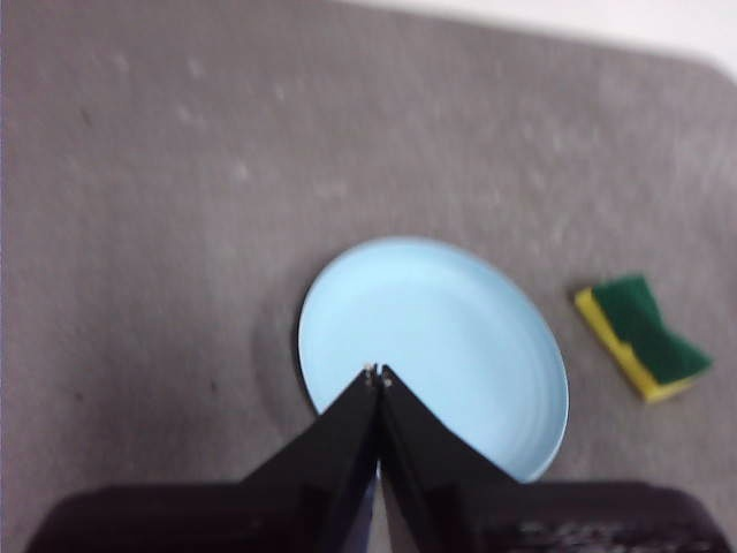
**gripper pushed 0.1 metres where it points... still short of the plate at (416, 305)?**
yes

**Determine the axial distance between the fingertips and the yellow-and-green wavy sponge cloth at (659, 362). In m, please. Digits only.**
0.257

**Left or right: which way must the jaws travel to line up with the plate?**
right

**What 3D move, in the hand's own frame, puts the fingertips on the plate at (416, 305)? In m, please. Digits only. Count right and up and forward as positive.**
[0.031, -0.096, 0.268]

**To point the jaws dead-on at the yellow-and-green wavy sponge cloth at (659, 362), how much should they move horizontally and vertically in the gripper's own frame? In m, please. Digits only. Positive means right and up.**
[0.226, -0.140]

